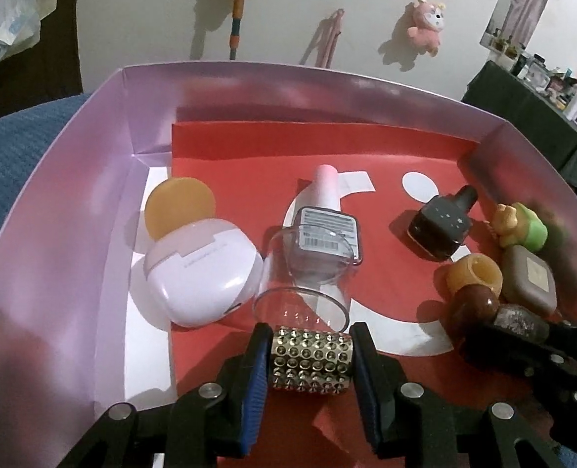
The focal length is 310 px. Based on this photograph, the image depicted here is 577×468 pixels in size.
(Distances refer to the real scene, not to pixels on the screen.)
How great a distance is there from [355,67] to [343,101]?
1186 millimetres

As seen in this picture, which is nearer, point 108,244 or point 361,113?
point 108,244

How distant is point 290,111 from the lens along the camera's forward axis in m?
0.20

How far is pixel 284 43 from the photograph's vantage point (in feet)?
3.48

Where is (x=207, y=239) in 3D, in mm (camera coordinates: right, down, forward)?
(-35, 2, 129)

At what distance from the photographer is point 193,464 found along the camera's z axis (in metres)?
0.05

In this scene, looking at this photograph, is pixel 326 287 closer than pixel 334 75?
Yes

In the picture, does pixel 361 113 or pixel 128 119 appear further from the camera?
pixel 361 113

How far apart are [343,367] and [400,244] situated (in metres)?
0.10

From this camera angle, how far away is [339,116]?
0.20 metres

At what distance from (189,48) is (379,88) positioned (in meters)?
1.17

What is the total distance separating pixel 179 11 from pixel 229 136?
3.745 feet

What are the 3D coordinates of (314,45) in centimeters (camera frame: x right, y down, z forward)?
(9.2, -77.8, 108.0)

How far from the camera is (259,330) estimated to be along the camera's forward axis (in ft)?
0.36

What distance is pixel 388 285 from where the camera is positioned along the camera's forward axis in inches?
6.25

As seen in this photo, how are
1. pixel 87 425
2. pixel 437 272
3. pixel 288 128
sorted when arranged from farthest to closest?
pixel 288 128 → pixel 437 272 → pixel 87 425

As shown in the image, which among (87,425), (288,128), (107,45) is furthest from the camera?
(107,45)

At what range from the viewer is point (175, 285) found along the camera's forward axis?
4.52 inches

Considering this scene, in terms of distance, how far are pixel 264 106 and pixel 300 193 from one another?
63 millimetres

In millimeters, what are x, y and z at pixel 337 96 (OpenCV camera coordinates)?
(32, -95, 192)

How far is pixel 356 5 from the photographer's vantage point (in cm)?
93.8

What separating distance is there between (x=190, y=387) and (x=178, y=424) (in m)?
0.05

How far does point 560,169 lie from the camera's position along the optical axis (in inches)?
30.32
